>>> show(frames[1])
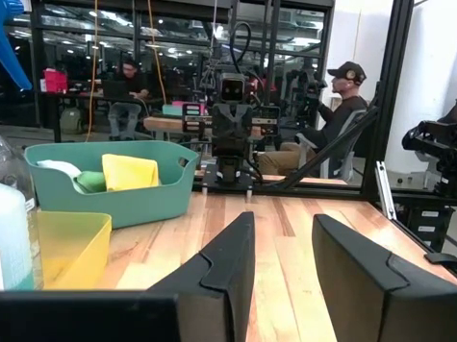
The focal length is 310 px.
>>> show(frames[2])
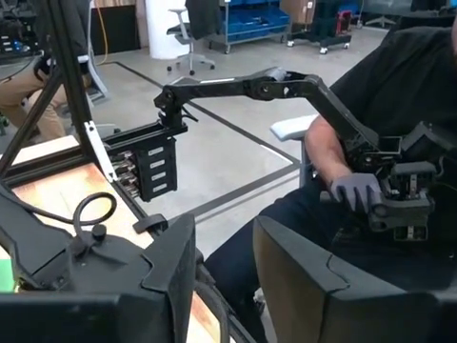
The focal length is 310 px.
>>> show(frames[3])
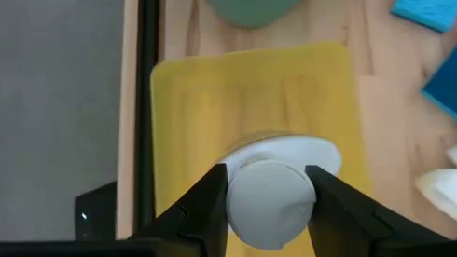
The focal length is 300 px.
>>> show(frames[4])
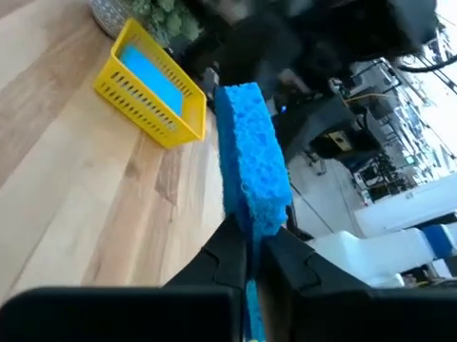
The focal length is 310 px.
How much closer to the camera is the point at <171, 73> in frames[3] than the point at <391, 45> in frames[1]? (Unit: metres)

0.410 metres

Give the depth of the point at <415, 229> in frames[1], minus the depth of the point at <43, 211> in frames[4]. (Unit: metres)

0.591 metres

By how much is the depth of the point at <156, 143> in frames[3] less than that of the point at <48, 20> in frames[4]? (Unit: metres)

0.054 metres

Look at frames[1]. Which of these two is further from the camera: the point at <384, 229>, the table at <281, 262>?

the point at <384, 229>

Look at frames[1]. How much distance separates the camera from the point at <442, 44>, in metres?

3.725 metres

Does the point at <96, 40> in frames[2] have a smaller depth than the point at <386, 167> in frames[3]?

no

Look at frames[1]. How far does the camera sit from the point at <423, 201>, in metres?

0.823 metres

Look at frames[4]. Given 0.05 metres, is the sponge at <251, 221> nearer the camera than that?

no

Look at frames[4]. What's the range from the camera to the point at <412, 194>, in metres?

4.197 metres

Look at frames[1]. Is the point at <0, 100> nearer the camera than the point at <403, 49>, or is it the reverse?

the point at <403, 49>

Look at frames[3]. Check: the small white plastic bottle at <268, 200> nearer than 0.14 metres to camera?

yes

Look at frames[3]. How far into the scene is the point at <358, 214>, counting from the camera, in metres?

0.068 metres

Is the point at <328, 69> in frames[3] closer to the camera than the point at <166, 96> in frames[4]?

yes

